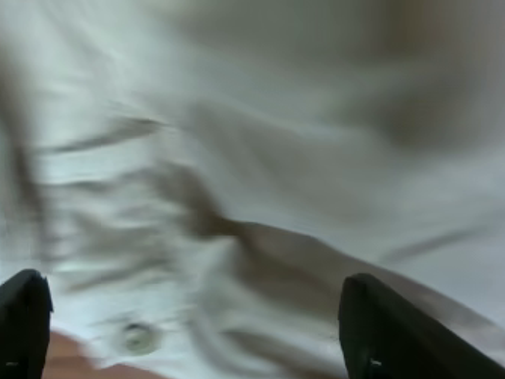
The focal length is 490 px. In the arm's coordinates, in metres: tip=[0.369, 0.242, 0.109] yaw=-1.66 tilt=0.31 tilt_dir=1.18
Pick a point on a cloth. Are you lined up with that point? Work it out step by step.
Cloth: pixel (260, 73)
Going straight down, the gripper lands at: (278, 114)
Gap right in the picture ≈ -0.008 m
Gap up in the picture ≈ 0.016 m
Picture right, in the arm's axes = (cos(yaw), sin(yaw)) = (cos(-1.66), sin(-1.66)) = (-0.089, -0.996)
Picture up, in the arm's axes = (-sin(yaw), cos(yaw)) = (0.996, -0.089)
Move = gap right × picture right + gap up × picture up = -0.008 × (-0.089, -0.996) + 0.016 × (0.996, -0.089) = (0.017, 0.007) m
New position = tip + move = (0.369, 0.242) + (0.017, 0.007) = (0.386, 0.249) m
Distance to move = √(0.017² + 0.007²) = 0.018 m
Lined up (within 0.02 m)? 0.018 < 0.02, so yes
